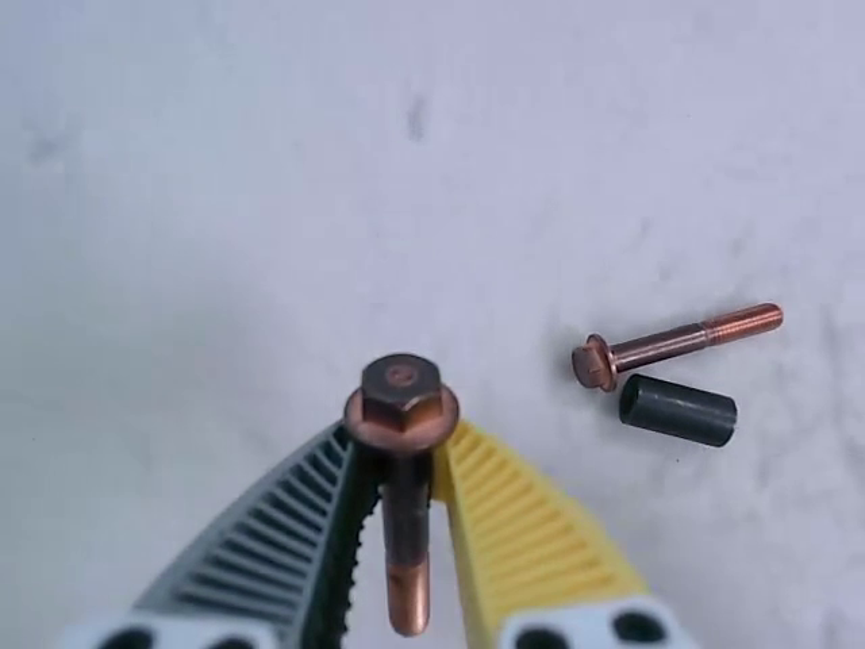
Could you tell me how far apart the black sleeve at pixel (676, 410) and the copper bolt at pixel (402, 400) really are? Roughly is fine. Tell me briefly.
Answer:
approx 13 cm
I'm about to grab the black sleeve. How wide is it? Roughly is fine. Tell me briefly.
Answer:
Looks like 2 cm.
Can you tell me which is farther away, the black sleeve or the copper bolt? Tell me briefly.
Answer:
The black sleeve.
